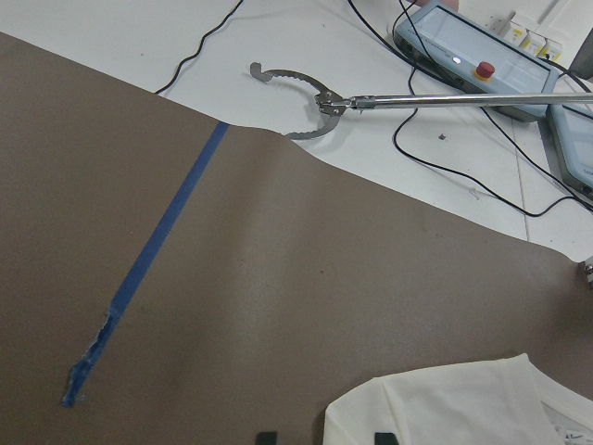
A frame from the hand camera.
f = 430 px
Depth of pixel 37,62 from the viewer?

around 0.371 m

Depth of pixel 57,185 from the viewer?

around 0.307 m

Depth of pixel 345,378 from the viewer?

around 0.286 m

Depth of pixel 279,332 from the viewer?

around 0.292 m

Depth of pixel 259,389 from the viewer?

around 0.266 m

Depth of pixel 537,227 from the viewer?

around 0.605 m

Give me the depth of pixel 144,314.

around 0.272 m

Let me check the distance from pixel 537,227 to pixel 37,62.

around 0.627 m

